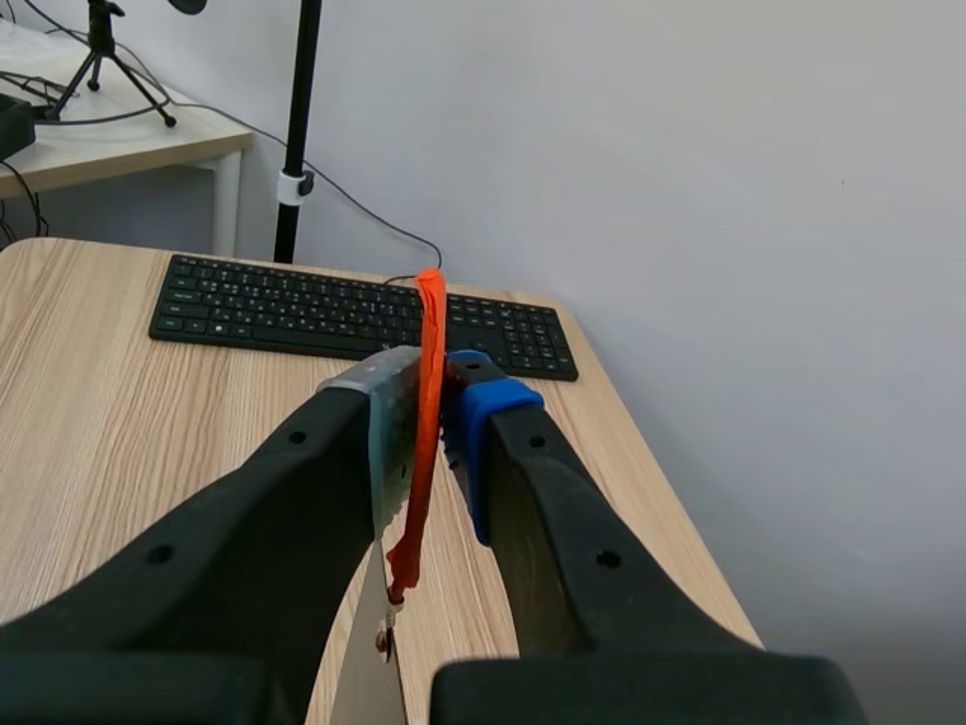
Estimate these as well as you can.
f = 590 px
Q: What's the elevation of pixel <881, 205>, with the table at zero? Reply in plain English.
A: Measured up from the table, pixel <881, 205> is at 261 millimetres.
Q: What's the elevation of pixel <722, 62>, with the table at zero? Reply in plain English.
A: Relative to the table, the height of pixel <722, 62> is 317 millimetres.
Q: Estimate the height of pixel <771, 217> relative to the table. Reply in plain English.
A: Pixel <771, 217> is 207 millimetres above the table.
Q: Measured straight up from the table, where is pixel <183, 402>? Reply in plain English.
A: Pixel <183, 402> is 0 millimetres above the table.
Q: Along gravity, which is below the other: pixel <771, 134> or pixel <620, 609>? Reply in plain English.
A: Of pixel <771, 134> and pixel <620, 609>, pixel <771, 134> is lower.
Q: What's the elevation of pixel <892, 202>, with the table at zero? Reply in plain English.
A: Measured up from the table, pixel <892, 202> is at 268 millimetres.
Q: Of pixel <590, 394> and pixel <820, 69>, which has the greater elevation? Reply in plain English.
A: The one that's higher is pixel <820, 69>.
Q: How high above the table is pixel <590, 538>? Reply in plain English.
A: Relative to the table, the height of pixel <590, 538> is 324 millimetres.
